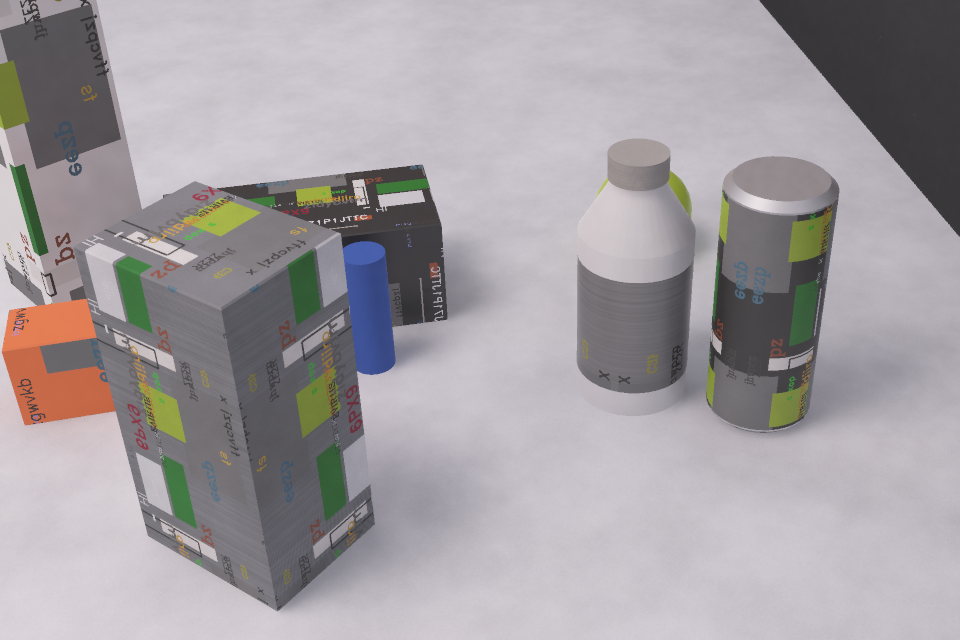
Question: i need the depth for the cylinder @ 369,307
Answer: 66.3 cm.

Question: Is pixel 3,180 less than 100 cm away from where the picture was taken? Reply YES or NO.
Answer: YES.

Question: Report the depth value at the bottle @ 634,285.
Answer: 60.4 cm.

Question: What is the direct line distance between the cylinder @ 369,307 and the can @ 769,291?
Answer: 21.1 cm.

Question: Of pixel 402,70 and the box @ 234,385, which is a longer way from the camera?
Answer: Pixel 402,70.

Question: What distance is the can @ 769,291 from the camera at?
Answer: 58.1 cm.

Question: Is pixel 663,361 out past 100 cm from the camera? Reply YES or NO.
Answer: NO.

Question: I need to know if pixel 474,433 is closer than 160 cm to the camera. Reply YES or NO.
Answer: YES.

